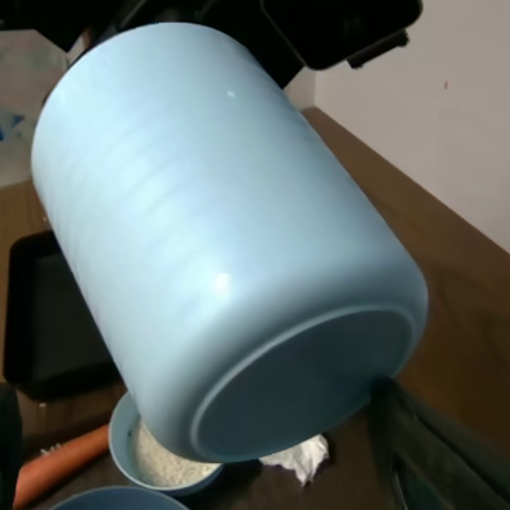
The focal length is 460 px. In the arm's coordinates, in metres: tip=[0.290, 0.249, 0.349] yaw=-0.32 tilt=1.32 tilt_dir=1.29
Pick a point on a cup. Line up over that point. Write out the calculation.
Cup: at (218, 242)
Spot straight below the gripper: (198, 421)
Gap right in the picture: about 0.009 m
Gap up in the picture: about 0.006 m
Picture right, in the arm's axes = (cos(yaw), sin(yaw)) = (cos(-0.32), sin(-0.32)) = (0.949, -0.315)
Picture up, in the arm's axes = (-sin(yaw), cos(yaw)) = (0.315, 0.949)
Move = gap right * picture right + gap up * picture up = 0.009 * (0.949, -0.315) + 0.006 * (0.315, 0.949) = (0.010, 0.003) m
Target = tip + move = (0.290, 0.249) + (0.010, 0.003) = (0.300, 0.252) m
Length of the move = sqrt(0.010^2 + 0.003^2) = 0.010 m
Lined up to begin with (within 0.02 m)? 0.010 < 0.02, so yes
